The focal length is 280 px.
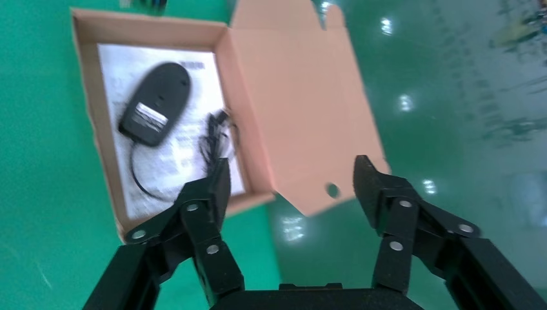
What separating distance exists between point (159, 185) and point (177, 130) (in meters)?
0.074

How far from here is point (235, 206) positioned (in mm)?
351

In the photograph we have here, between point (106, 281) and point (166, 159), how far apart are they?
0.911 ft

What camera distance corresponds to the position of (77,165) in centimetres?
29.1

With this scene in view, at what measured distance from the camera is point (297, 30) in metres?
0.406

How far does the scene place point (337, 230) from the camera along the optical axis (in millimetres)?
488

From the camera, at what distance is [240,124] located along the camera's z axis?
38.7 centimetres

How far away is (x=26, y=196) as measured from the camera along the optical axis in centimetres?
26.2

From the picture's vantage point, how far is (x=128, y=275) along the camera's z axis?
8.0cm

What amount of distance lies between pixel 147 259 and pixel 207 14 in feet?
1.379

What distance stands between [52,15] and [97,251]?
26.1 centimetres

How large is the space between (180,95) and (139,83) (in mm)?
48

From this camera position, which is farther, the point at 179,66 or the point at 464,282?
the point at 179,66

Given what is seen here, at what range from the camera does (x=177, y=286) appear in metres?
0.321

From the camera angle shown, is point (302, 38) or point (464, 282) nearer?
point (464, 282)

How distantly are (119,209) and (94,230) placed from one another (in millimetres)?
30

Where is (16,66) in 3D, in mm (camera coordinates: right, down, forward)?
(-258, -92, 278)

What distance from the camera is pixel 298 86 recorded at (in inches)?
15.54

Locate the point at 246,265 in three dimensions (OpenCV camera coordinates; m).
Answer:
(-0.038, 0.144, 0.375)

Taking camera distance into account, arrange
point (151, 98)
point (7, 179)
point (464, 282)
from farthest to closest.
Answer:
1. point (151, 98)
2. point (7, 179)
3. point (464, 282)

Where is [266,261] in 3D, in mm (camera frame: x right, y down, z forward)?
(-13, 144, 394)

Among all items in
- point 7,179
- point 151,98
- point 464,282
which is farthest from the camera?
point 151,98

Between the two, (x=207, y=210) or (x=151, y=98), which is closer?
(x=207, y=210)
